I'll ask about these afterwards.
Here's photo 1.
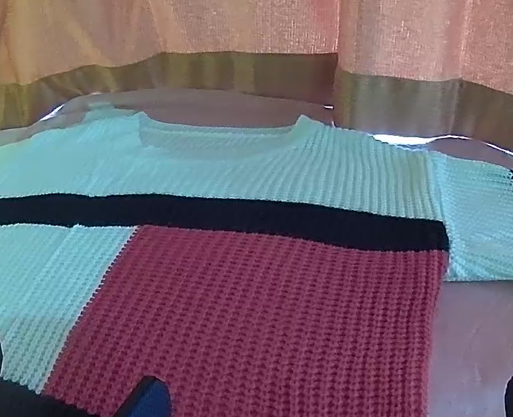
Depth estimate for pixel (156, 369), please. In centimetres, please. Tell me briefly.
22.4 cm.

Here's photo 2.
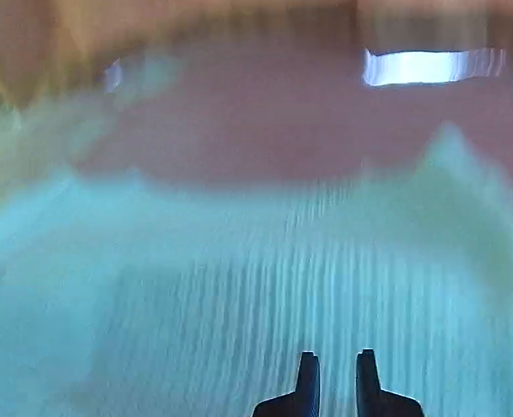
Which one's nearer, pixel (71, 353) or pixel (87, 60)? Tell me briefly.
Pixel (71, 353) is the nearer one.

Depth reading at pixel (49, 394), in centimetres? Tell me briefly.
Somewhere near 20.2 cm.

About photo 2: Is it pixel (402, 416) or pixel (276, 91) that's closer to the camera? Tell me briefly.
Pretty sure it's pixel (402, 416).

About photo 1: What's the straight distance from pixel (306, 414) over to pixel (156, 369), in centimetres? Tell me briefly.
Around 9.0 cm, point to point.

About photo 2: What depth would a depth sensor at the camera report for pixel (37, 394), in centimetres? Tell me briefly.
It's 20.4 cm away.

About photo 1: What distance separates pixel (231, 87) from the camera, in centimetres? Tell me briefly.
Estimated at 51.4 cm.

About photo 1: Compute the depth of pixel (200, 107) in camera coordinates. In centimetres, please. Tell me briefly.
52.1 cm or so.

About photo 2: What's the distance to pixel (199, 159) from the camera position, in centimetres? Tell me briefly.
I'd estimate 36.0 cm.

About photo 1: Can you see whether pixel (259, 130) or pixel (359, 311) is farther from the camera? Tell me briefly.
Pixel (259, 130), by depth.

